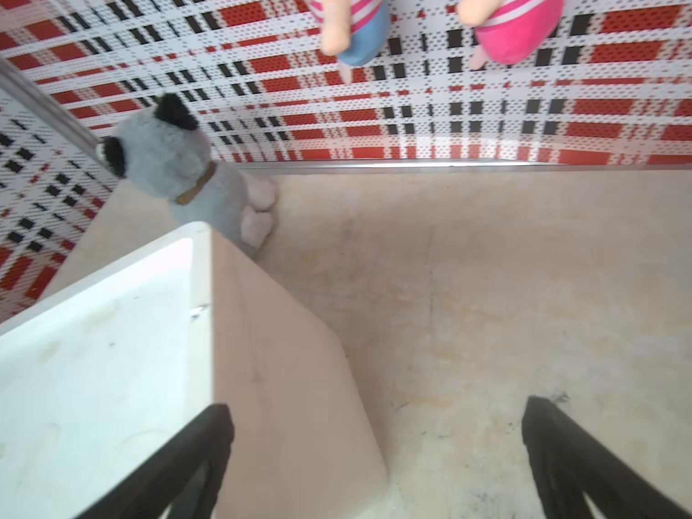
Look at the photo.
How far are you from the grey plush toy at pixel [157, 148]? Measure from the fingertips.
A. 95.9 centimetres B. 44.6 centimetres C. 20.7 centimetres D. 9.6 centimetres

B

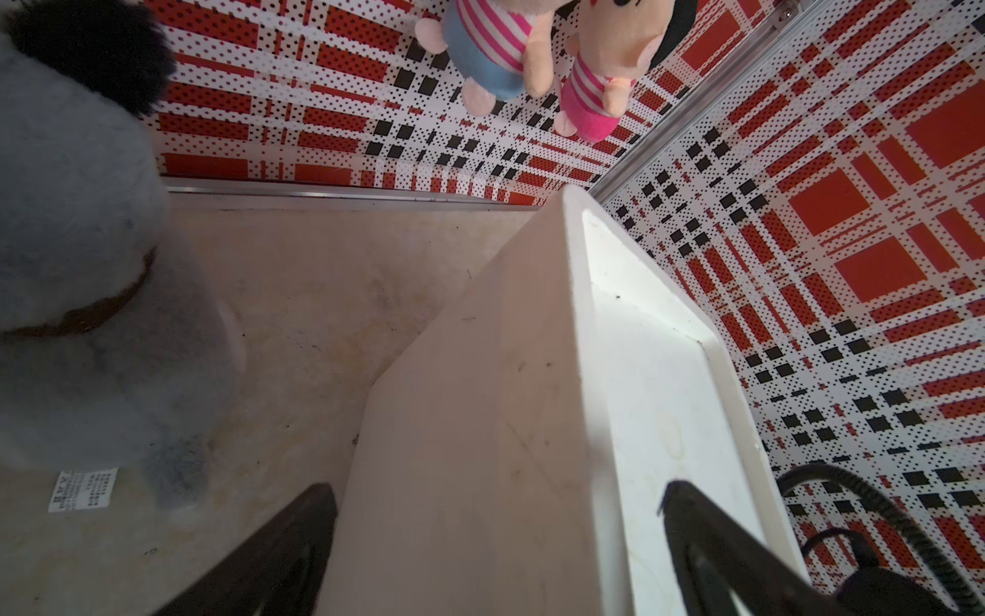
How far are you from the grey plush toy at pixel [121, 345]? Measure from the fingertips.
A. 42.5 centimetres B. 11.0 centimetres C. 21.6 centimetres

C

